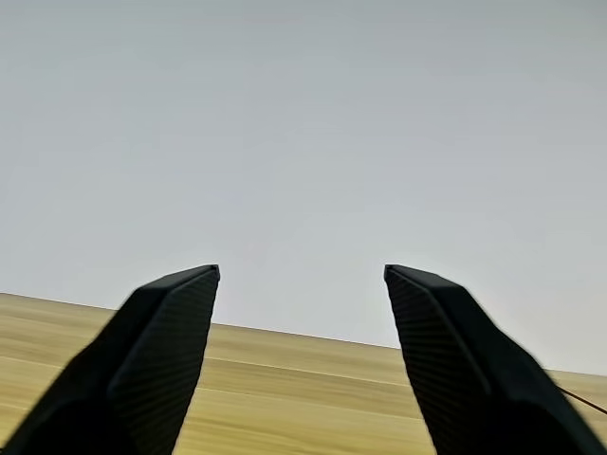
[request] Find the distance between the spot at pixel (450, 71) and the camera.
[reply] 68.6 centimetres
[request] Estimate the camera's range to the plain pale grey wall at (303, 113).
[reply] 73.3 centimetres
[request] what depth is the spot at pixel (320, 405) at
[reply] 44.3 centimetres
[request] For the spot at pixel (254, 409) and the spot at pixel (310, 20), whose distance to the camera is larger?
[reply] the spot at pixel (310, 20)
